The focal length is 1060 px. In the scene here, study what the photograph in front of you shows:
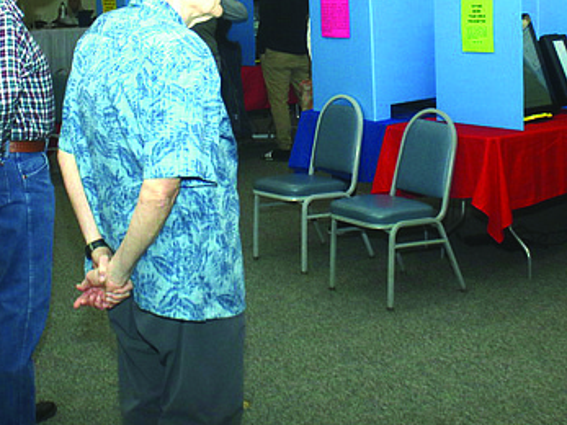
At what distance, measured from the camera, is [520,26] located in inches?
165

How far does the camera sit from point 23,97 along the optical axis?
2.68 m

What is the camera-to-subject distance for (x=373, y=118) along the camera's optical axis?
4.69 meters

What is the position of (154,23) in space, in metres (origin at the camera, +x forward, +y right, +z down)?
(1.86, -0.22, -0.33)

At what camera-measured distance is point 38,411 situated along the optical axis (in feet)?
10.5

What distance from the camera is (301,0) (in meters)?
7.17

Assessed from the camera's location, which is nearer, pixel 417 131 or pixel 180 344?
pixel 180 344

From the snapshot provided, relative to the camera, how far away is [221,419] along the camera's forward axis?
6.56 feet

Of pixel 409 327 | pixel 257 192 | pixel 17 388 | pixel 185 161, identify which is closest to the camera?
pixel 185 161

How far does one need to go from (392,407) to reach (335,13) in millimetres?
2135

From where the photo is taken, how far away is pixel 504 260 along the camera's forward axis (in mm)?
4742

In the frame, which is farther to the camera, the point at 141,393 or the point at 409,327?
the point at 409,327

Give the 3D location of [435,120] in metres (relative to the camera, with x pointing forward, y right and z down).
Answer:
(4.52, 0.65, -0.40)

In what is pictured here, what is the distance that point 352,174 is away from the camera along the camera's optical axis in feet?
15.0

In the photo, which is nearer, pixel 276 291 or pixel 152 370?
pixel 152 370

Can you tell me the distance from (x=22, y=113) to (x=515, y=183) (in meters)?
2.19

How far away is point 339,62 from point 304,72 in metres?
2.65

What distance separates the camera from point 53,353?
148 inches

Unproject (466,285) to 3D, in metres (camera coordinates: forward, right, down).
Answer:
(4.40, 0.76, 0.30)

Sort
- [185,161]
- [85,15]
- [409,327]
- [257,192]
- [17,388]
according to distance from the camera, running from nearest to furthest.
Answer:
[185,161]
[17,388]
[409,327]
[257,192]
[85,15]

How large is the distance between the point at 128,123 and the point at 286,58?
557cm

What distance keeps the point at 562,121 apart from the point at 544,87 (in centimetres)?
19

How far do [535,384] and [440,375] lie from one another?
1.00 ft
